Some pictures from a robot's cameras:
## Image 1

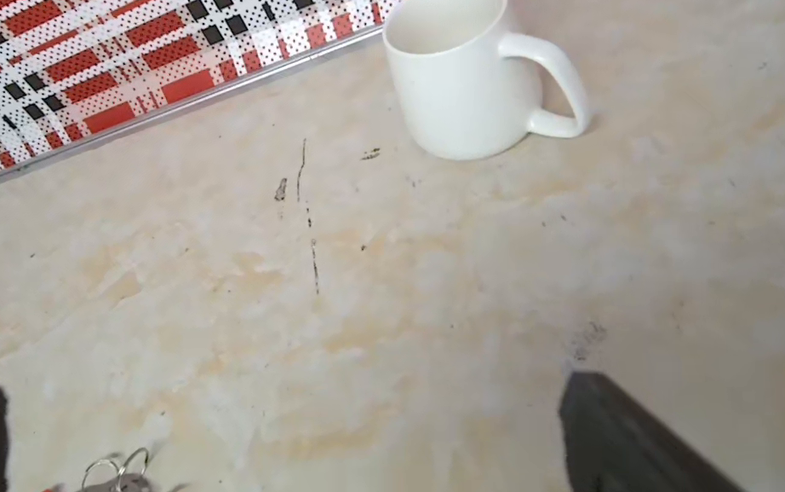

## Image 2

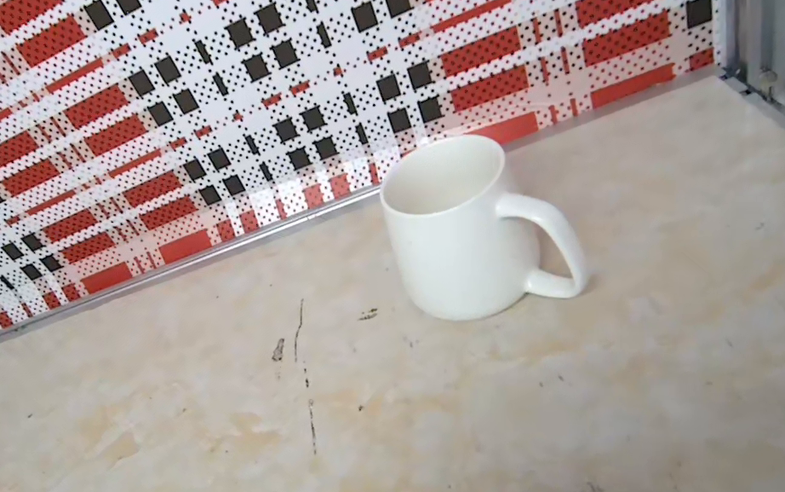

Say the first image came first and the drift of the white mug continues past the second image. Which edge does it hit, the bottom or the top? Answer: the bottom
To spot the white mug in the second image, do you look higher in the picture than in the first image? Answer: no
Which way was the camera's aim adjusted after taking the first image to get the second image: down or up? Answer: up
